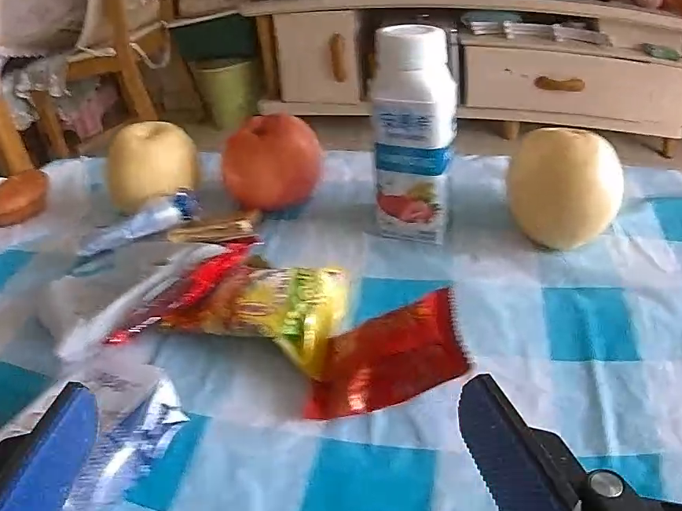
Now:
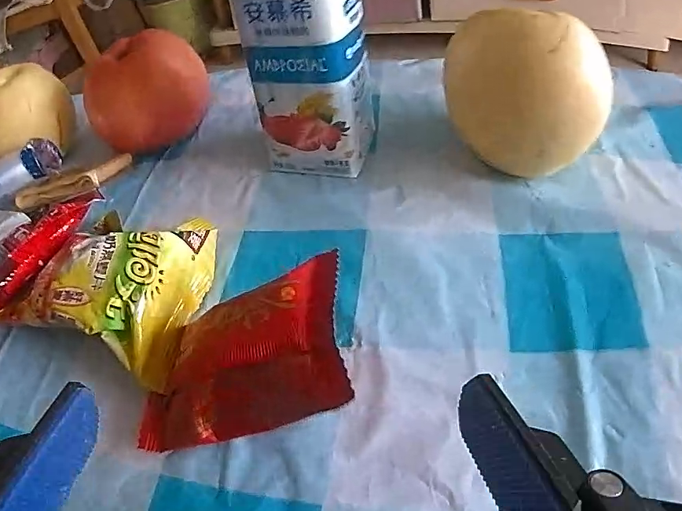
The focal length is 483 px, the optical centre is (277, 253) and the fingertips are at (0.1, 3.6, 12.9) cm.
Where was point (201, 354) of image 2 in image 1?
[357, 353]
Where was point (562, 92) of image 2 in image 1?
[589, 192]
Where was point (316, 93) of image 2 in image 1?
[422, 181]
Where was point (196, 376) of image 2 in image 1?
[352, 368]
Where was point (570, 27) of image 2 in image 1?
[597, 146]
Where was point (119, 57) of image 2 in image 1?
[257, 133]
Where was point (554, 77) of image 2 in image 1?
[584, 181]
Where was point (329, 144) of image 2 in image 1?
[425, 219]
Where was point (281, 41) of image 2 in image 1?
[403, 143]
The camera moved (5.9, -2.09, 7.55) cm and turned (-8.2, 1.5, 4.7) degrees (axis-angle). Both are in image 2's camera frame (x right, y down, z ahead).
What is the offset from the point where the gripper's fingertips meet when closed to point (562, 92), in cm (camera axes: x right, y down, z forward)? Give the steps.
Match in image 1: (589, 192)
Lens distortion: too large to triangulate
Depth: about 15.8 cm
Right of the camera: about 11.3 cm
Down from the camera: about -6.3 cm
From the fingertips = (right, down, depth) - fingertips = (11.3, -6.3, 15.8) - (0.1, 3.6, 12.9) = (11.2, -9.9, 2.9) cm
Would closing now pinch that exact spot? no
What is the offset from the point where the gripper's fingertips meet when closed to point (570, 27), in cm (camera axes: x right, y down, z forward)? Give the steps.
Match in image 1: (597, 146)
Lens distortion: too large to triangulate
Depth: about 15.1 cm
Right of the camera: about 11.7 cm
Down from the camera: about -9.0 cm
From the fingertips = (right, down, depth) - fingertips = (11.7, -9.0, 15.1) - (0.1, 3.6, 12.9) = (11.6, -12.6, 2.2) cm
Would closing now pinch that exact spot? no
